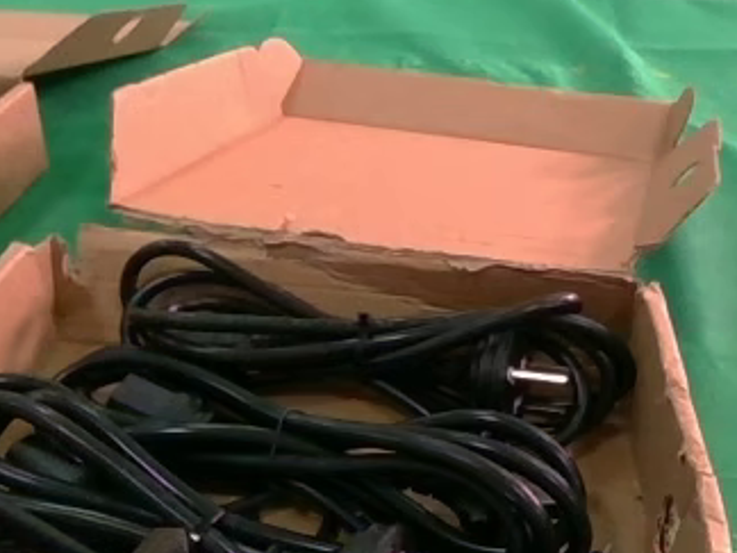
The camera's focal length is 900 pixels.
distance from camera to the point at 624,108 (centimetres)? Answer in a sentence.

The estimated depth of the point at 624,108 from the camera is 47.2 centimetres.

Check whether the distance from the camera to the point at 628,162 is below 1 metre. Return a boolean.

True

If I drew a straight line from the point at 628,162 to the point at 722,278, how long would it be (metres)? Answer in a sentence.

The Euclidean distance from the point at 628,162 to the point at 722,278 measures 0.101 metres.

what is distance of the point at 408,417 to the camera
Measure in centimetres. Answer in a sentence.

From the viewpoint of this photo, the point at 408,417 is 32.6 centimetres away.

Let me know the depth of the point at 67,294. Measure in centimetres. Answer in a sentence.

The distance from the camera to the point at 67,294 is 38.1 centimetres.

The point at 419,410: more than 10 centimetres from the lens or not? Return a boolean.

True

